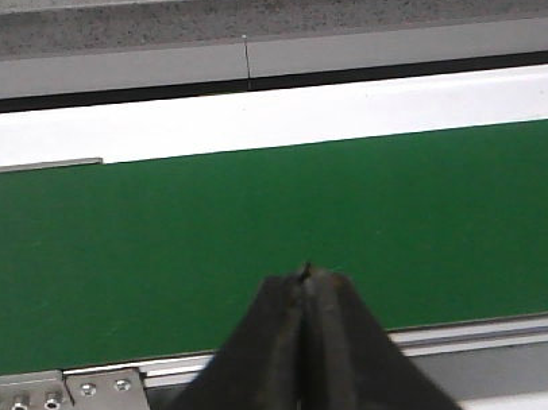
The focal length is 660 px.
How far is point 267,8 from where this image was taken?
0.533 m

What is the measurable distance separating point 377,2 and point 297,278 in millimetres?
464

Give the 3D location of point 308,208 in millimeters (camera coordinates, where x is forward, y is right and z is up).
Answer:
(384, 20, -2)

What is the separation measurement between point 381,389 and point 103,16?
19.90 inches

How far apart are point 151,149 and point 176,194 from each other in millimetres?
151

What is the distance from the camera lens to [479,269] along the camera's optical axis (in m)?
0.342

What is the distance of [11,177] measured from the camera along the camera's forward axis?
42.0 cm

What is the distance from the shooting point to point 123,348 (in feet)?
1.065

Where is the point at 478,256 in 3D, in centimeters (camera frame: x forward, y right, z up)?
(34.8, 10.8, -2.7)

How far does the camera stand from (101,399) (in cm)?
32.9

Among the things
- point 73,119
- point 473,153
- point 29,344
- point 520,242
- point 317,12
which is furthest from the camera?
point 73,119

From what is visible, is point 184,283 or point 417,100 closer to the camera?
point 184,283

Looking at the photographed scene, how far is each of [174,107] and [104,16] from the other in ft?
0.315

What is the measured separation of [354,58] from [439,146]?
0.651 feet

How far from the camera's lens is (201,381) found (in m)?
0.081

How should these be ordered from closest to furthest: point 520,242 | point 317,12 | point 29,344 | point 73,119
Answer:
point 29,344, point 520,242, point 317,12, point 73,119

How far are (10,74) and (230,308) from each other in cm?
35.1

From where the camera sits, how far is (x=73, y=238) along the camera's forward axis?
380 millimetres

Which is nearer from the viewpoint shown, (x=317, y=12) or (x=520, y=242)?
(x=520, y=242)

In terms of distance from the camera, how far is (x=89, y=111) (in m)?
0.584

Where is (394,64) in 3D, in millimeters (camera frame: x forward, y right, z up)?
(592, 110, 128)

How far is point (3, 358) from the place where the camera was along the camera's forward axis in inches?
12.83

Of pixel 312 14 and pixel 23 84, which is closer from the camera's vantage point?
pixel 312 14
